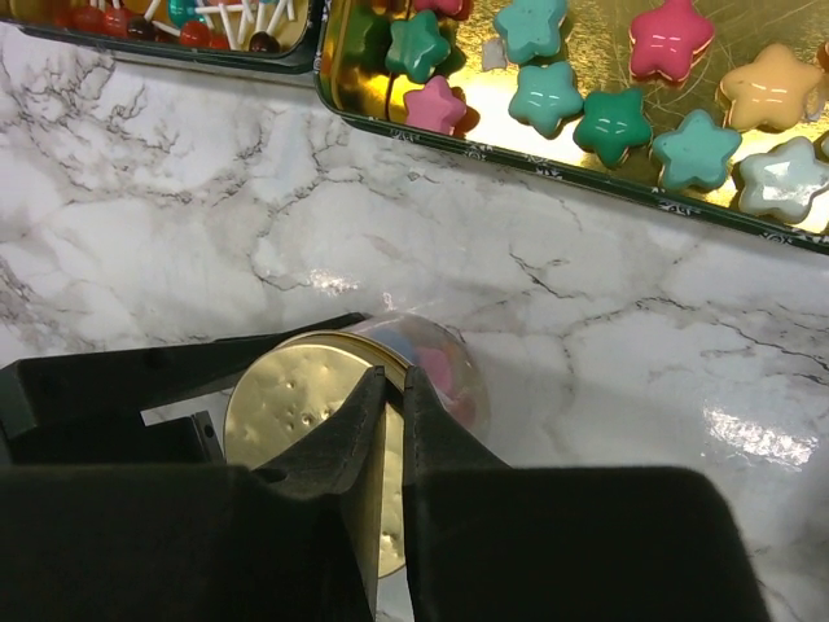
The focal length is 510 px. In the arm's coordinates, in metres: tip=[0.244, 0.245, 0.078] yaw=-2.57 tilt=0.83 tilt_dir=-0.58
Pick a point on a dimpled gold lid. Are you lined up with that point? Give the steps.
Dimpled gold lid: at (298, 385)
Going straight down, the gripper lands at: (457, 348)
Offset right in the image ≈ -0.035 m
Offset up in the image ≈ -0.005 m
Image right, in the arm's axes = (cos(yaw), sin(yaw)) = (cos(-2.57), sin(-2.57)) = (-0.841, -0.541)
Image up, in the arm's axes = (-sin(yaw), cos(yaw)) = (0.541, -0.841)
Move = offset right * image right + offset up * image up = -0.035 * (-0.841, -0.541) + (-0.005) * (0.541, -0.841) = (0.027, 0.023) m
Target = tip + move = (0.244, 0.245) + (0.027, 0.023) = (0.271, 0.268) m
Distance to move = sqrt(0.027^2 + 0.023^2) = 0.035 m
Lined up (within 0.02 m)? 0.035 >= 0.02, so no
